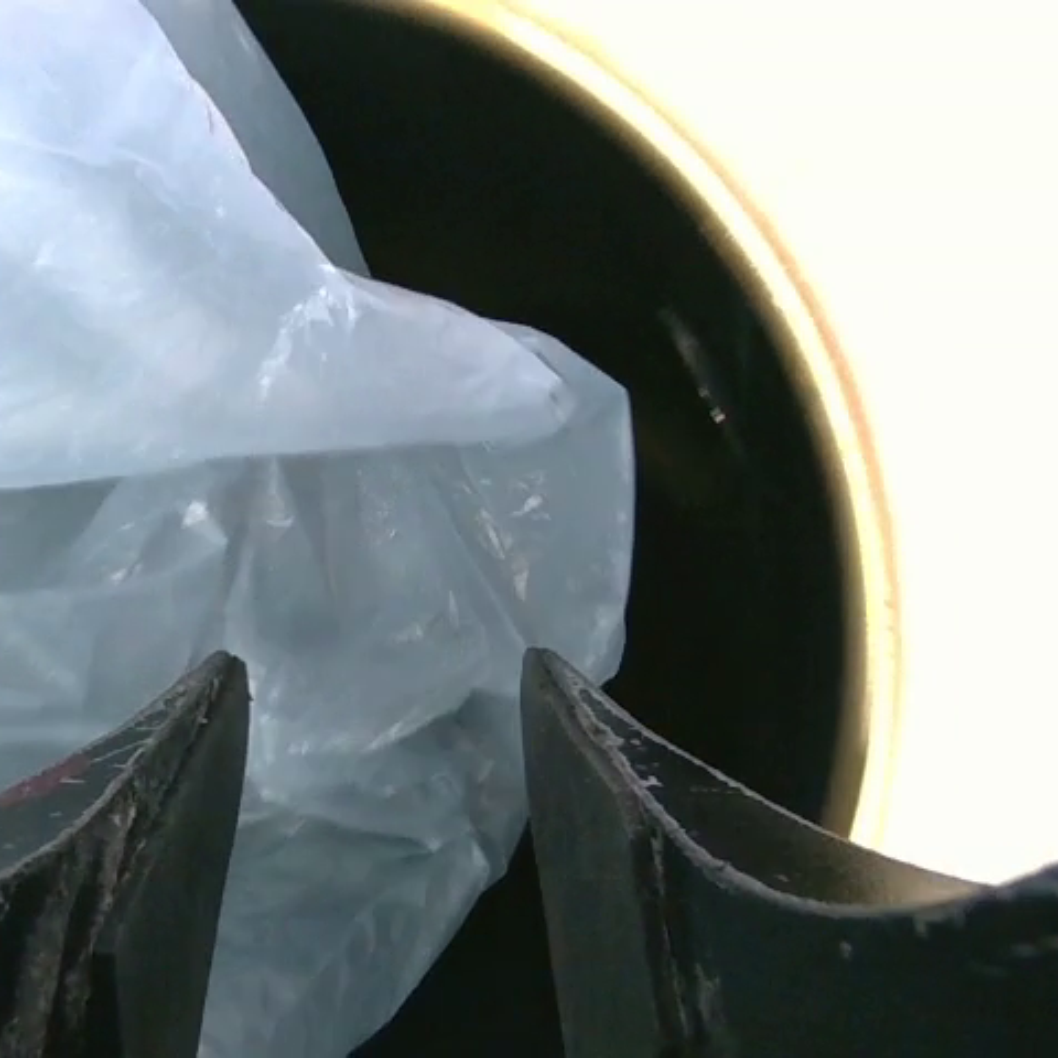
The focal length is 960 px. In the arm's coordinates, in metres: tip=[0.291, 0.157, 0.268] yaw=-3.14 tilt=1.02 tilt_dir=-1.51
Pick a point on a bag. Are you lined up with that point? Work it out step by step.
Bag: at (137, 441)
Where the gripper would land if it went straight down: (402, 669)
Error right in the picture ~ -0.044 m
Error up in the picture ~ 0.039 m
Picture right, in the arm's axes = (cos(yaw), sin(yaw)) = (cos(-3.14), sin(-3.14)) = (-1.000, -0.002)
Picture up, in the arm's axes = (-sin(yaw), cos(yaw)) = (0.002, -1.000)
Move = error right * picture right + error up * picture up = -0.044 * (-1.000, -0.002) + 0.039 * (0.002, -1.000) = (0.044, -0.039) m
New position = tip + move = (0.291, 0.157) + (0.044, -0.039) = (0.335, 0.118) m
Length of the move = sqrt(0.044**2 + (-0.039)**2) = 0.059 m
Lined up (within 0.02 m)? 0.059 >= 0.02, so no
